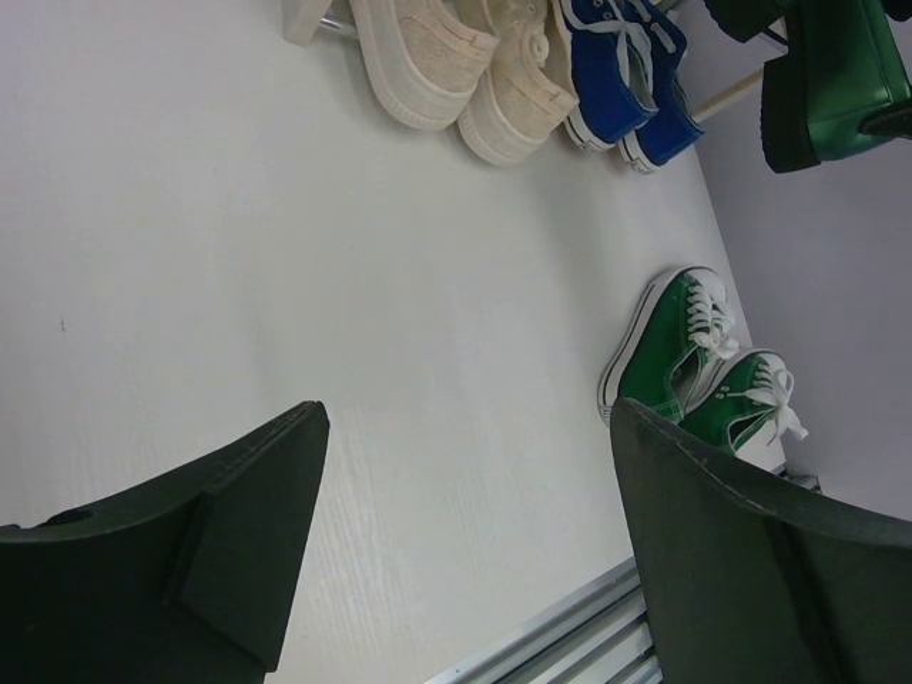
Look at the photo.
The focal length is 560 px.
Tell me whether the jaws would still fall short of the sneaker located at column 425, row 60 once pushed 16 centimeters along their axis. yes
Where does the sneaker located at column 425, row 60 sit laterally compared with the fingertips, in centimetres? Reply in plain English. Probably 3 centimeters to the left.
